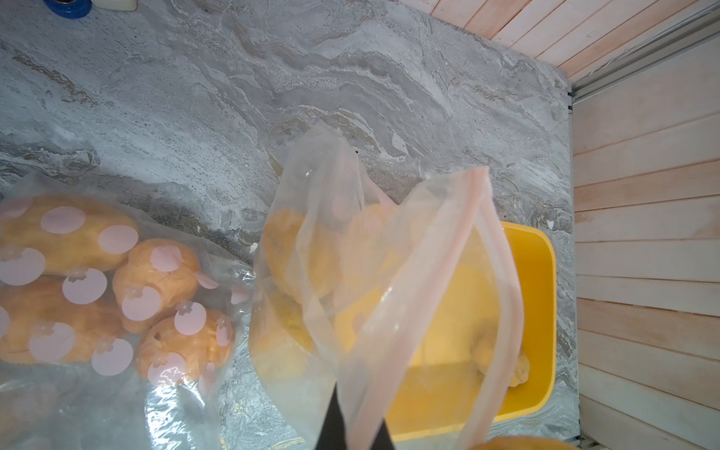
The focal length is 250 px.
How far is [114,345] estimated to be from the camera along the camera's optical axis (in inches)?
7.60

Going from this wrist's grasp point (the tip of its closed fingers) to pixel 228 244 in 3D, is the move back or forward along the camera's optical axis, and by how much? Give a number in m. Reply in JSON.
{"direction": "forward", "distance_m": 0.199}

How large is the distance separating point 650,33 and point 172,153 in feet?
2.58

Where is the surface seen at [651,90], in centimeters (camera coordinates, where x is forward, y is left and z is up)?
(47.0, -55.6, 24.4)

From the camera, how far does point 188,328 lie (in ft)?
0.71

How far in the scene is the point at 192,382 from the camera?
0.21 m

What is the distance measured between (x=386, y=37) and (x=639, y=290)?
62.8 cm

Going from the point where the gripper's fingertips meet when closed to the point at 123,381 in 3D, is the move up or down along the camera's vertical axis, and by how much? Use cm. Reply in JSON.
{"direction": "down", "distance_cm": 5.8}

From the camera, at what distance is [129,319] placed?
0.20 metres

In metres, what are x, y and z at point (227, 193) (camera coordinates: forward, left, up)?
(0.297, 0.149, 0.040)

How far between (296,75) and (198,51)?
0.11 metres

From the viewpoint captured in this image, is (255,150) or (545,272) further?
(545,272)

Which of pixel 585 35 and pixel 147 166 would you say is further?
pixel 585 35

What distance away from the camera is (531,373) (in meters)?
0.39

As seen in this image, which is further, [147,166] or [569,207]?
[569,207]

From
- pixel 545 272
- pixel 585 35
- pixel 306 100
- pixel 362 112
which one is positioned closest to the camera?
pixel 306 100

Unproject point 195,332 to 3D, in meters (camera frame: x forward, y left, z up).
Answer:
(0.219, 0.137, -0.083)

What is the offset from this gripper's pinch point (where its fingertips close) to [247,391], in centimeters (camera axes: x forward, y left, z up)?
(19.6, 12.2, -12.4)

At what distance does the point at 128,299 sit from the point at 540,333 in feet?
1.69

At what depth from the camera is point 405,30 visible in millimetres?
395

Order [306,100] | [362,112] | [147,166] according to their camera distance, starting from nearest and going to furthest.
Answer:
[147,166], [306,100], [362,112]

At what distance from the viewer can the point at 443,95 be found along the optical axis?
41.4 centimetres

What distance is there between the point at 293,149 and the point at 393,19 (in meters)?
0.26

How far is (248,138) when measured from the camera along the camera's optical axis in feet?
1.01

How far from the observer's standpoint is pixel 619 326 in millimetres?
496

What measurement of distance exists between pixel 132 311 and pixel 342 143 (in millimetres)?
275

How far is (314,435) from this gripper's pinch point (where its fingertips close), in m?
0.12
